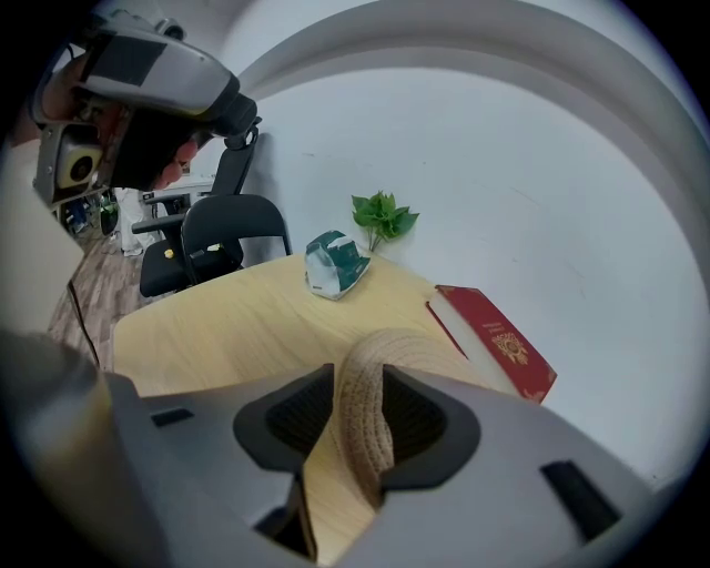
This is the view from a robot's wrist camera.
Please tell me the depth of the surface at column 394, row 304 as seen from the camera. The depth is 0.336 m.
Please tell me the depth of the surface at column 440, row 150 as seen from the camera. The depth is 0.339 m.
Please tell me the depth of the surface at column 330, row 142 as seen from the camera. The depth is 0.500 m.
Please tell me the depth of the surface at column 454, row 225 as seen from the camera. The depth is 0.390 m.
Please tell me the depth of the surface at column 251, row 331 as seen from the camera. The depth is 0.202 m.
